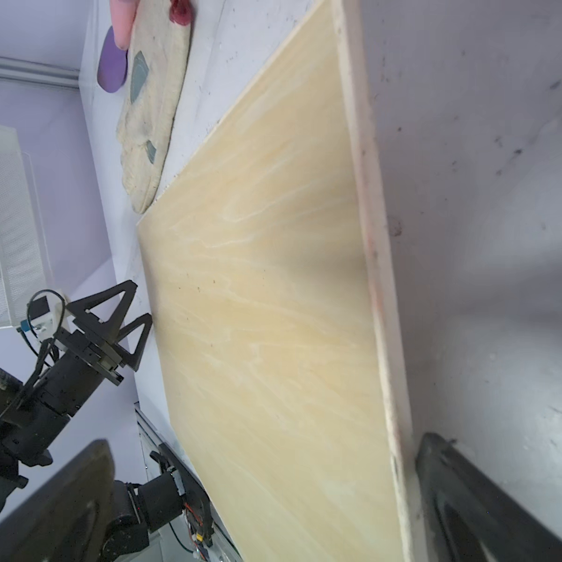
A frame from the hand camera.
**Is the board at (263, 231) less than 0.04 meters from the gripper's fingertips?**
no

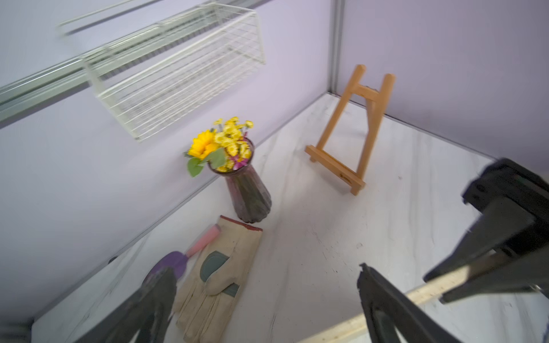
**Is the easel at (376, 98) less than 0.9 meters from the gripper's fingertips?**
yes

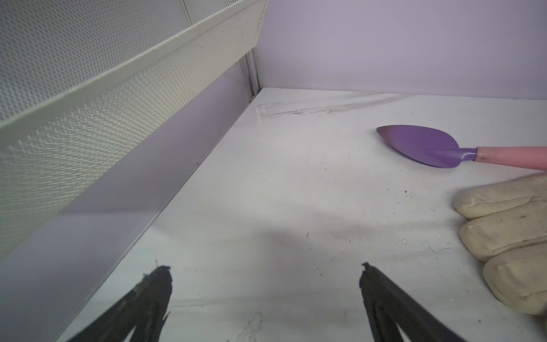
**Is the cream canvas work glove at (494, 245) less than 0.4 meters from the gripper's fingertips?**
yes

